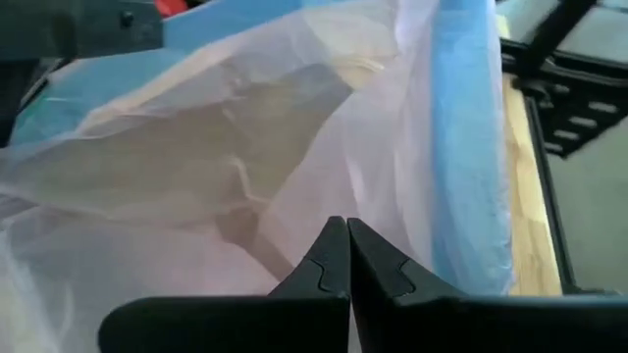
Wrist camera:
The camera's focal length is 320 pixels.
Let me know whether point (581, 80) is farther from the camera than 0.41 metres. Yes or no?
Yes
